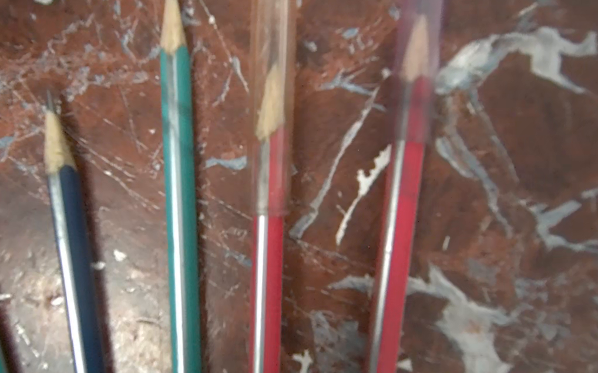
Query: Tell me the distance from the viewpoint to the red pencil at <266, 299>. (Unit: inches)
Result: 3.6 in
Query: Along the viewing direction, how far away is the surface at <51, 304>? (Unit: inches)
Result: 3.8 in
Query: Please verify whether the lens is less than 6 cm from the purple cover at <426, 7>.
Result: Nope
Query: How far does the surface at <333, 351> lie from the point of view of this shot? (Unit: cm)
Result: 10.0 cm
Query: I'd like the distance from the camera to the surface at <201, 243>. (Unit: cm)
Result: 9.8 cm
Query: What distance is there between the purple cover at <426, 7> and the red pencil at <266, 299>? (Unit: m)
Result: 0.071 m
